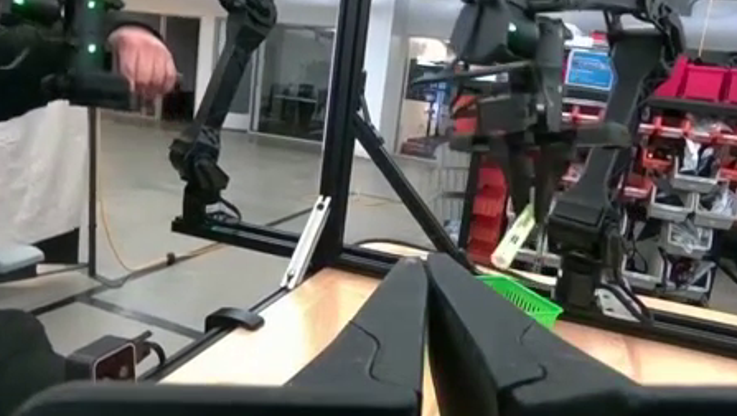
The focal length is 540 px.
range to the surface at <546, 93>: 0.53m
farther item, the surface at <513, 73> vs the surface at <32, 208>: The surface at <32, 208>
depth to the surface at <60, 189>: 2.31m
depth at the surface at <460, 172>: 2.69m
